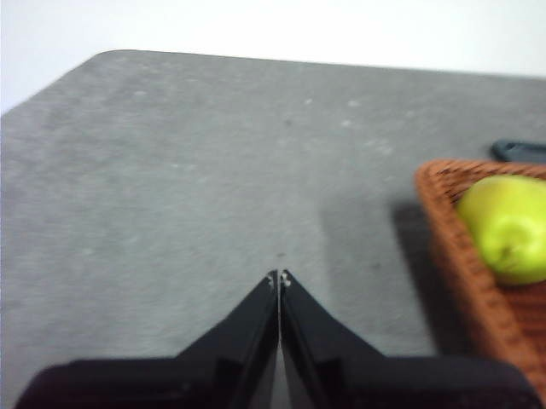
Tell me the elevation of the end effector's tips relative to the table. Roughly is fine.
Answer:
I'd estimate 4 inches.
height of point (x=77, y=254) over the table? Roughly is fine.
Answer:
It's 0 inches up.
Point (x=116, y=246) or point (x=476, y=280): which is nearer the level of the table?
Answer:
Point (x=116, y=246) is lower.
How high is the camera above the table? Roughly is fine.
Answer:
It's 8 inches up.
